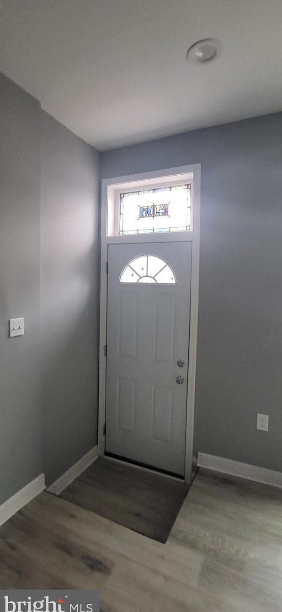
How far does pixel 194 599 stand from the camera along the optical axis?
119cm

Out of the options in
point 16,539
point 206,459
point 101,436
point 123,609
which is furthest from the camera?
point 101,436

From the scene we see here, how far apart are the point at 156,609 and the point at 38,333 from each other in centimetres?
149

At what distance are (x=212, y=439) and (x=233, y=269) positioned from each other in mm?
1313

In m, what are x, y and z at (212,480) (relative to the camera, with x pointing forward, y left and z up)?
(1.99, -0.51, -1.25)

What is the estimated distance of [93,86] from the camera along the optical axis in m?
1.64

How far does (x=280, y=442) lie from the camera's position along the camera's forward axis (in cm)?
194

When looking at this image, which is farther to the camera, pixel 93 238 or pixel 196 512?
pixel 93 238

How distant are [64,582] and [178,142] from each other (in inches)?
108

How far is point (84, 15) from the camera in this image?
121 centimetres

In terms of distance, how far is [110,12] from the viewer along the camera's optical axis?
3.89ft

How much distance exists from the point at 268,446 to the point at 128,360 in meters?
1.24

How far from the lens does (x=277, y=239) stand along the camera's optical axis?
1.89 meters

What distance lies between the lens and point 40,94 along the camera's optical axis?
172 centimetres

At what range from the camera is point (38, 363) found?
1887 millimetres

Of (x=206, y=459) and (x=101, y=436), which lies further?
(x=101, y=436)

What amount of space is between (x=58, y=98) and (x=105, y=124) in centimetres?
38

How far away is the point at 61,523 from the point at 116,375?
1137mm

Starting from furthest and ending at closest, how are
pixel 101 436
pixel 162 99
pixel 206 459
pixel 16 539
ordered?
pixel 101 436, pixel 206 459, pixel 162 99, pixel 16 539

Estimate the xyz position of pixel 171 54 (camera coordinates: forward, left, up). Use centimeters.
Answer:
(140, -15, 126)

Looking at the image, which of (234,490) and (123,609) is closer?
(123,609)

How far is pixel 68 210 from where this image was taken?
212cm

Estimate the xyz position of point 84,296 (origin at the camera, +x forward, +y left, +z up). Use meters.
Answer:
(2.36, 0.48, 0.08)
